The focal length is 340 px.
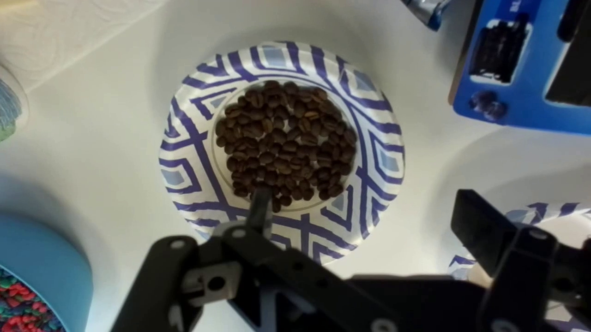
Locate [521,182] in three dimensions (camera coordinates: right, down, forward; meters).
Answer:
(0.148, 0.010, 0.225)

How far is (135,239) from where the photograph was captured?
0.931 feet

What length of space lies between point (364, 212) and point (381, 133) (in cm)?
5.5

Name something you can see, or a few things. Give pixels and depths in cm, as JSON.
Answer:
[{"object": "blue bowl", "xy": [51, 257], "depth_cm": 24.7}, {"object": "plate", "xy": [379, 157], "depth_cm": 20.3}]

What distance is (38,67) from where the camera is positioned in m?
0.227

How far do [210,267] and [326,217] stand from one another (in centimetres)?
13.4

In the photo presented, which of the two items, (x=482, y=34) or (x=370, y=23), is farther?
(x=370, y=23)

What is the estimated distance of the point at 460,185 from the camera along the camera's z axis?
23.1 cm

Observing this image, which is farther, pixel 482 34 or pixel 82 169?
pixel 82 169

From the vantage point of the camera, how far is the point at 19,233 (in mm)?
245

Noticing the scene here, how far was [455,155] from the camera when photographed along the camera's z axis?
222 millimetres

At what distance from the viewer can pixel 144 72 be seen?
0.723ft

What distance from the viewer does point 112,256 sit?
0.294 m

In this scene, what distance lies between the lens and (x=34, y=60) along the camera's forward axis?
22.5 centimetres

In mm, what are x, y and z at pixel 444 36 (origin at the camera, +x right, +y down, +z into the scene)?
(83, -74, 192)

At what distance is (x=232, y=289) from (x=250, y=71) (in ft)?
0.388

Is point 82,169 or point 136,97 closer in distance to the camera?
point 136,97

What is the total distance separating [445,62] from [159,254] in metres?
0.182
